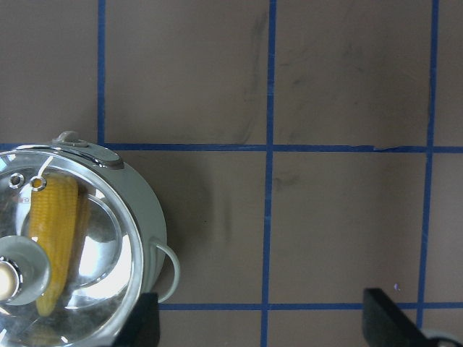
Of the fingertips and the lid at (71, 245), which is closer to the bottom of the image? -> the fingertips
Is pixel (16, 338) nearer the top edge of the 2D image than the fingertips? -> no
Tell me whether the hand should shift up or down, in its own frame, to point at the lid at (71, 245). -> down
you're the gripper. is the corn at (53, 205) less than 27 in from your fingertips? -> yes
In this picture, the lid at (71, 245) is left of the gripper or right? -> left
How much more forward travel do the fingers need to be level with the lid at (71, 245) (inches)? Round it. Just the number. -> 10
